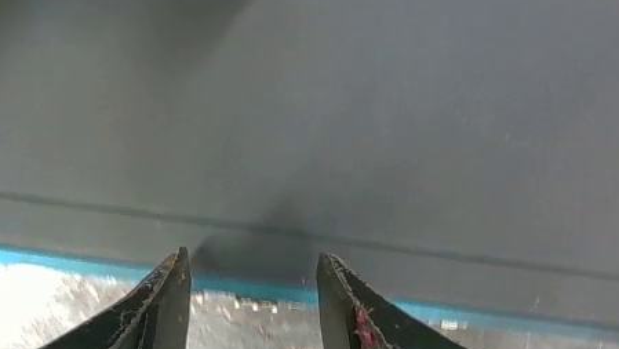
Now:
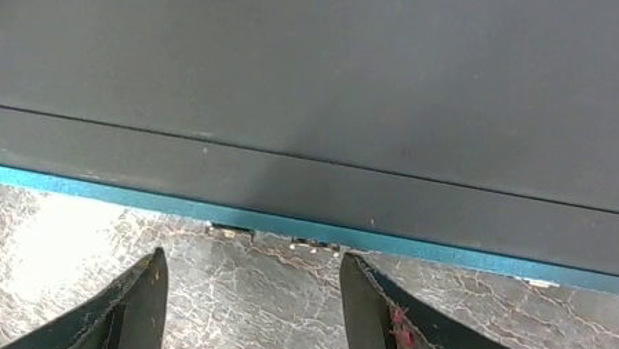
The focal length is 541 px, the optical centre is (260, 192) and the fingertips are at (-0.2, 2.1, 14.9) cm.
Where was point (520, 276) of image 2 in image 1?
[435, 320]
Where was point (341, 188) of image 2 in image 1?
[277, 253]
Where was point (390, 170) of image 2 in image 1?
[319, 236]
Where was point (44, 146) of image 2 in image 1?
[13, 225]
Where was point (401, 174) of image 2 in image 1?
[331, 239]
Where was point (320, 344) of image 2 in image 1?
out of view
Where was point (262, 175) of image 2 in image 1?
[210, 245]
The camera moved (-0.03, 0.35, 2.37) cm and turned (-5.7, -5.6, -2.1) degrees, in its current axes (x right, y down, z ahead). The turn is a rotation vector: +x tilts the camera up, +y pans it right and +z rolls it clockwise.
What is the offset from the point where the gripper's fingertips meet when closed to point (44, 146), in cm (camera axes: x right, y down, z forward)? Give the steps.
Same point in image 1: (13, 225)
Lens distortion: small
With the camera's turn undone = (13, 225) rotated by (5.7, 5.6, 2.1) degrees = (74, 163)
Shift in x = 74 − 44 = 30 px
Pixels from centre = 74 − 260 = -186 px
Depth = (focal length × move right − pixels from centre × move ahead) / shift = (541 × (-0.03) − (-186) × 2.37) / 30 = (-16.23 − (-440.82)) / 30 = 424.59 / 30 = 14.2 cm
Right of the camera = (x − centre x) × depth / focal length = (44 − 260) × 14.2 / 541 = -5.7 cm
Down from the camera = (y − centre y) × depth / focal length = (146 − 192) × 14.2 / 541 = -1.2 cm
Offset = (right, down, depth) − fingertips = (-5.7, -1.2, 14.2) − (-0.2, 2.1, 14.9) = (-5.5, -3.3, -0.7) cm
Between the fingers? no
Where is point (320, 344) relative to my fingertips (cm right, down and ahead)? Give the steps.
Same point in image 1: out of view, so can't triangulate
Depth ≈ 18.7 cm
Right of the camera = (x − centre x) × depth / focal length = (320 − 260) × 18.7 / 541 = 2.1 cm
Down from the camera = (y − centre y) × depth / focal length = (344 − 192) × 18.7 / 541 = 5.3 cm
Offset = (right, down, depth) − fingertips = (2.1, 5.3, 18.7) − (-0.2, 2.1, 14.9) = (2.3, 3.2, 3.8) cm
Between the fingers? no
